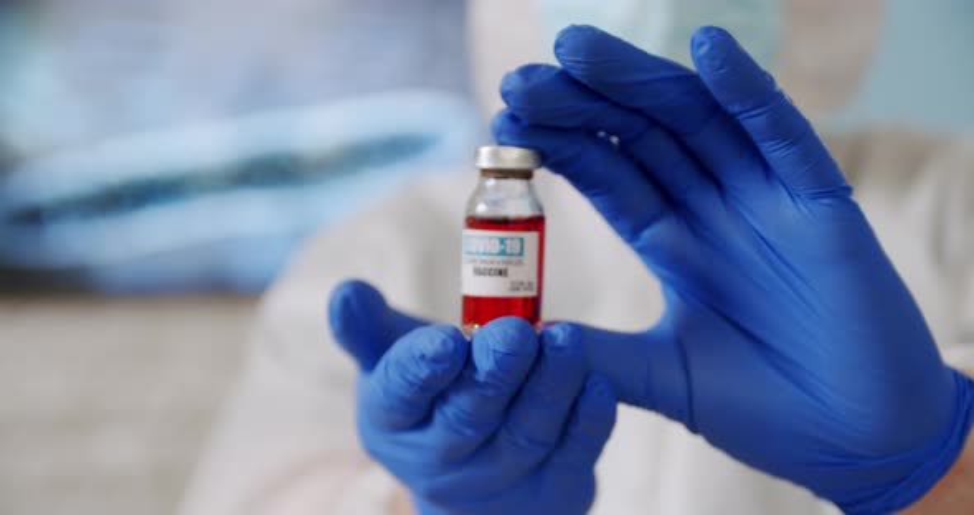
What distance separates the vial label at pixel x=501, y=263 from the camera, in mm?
424 mm

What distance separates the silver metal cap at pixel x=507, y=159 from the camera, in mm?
432 mm

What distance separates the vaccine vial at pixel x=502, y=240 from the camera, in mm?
423 mm

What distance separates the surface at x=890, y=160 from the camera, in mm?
575 mm

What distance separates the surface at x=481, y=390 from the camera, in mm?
425 mm

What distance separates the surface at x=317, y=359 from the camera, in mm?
601 mm

